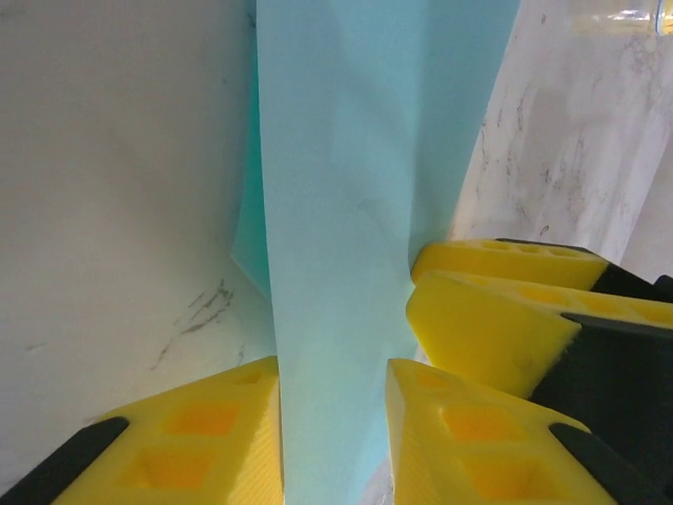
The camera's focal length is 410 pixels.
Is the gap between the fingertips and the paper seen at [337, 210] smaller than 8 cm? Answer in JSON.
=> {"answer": true}
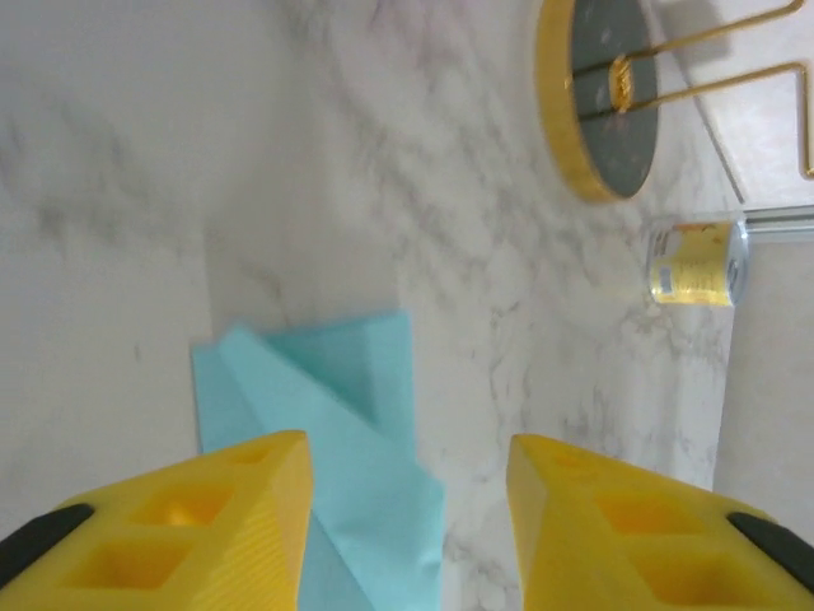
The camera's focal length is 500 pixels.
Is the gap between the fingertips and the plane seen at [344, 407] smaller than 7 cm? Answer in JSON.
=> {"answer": false}
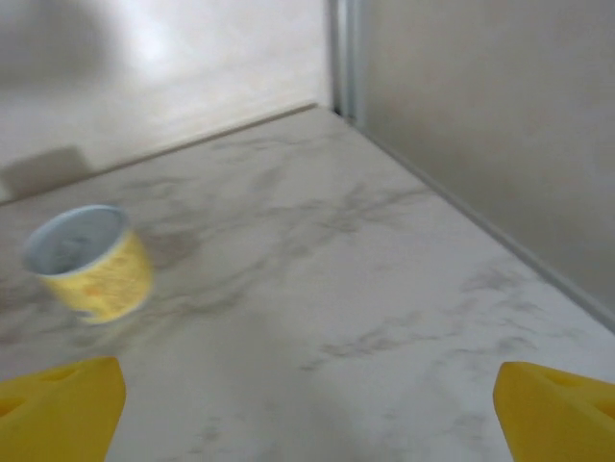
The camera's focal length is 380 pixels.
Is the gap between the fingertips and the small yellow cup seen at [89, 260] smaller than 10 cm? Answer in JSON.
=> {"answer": false}
